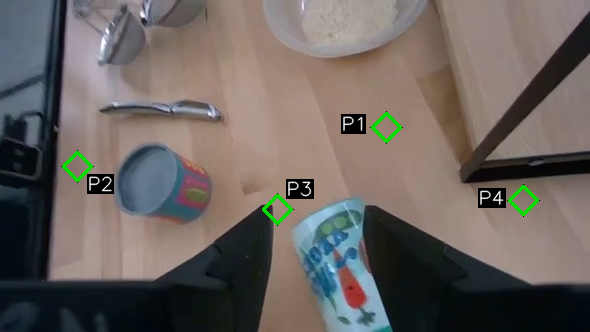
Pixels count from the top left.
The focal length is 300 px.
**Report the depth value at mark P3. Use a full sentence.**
Along the camera's viewing axis, mark P3 is 27.3 centimetres out.

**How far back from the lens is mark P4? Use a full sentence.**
Measured from the camera, mark P4 is 22.4 centimetres away.

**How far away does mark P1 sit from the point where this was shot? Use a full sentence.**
The distance from the camera to mark P1 comes out to 27.1 centimetres.

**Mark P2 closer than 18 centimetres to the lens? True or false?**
False

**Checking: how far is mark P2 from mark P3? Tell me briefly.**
Straight-line distance, mark P2 to mark P3: 25.8 centimetres.

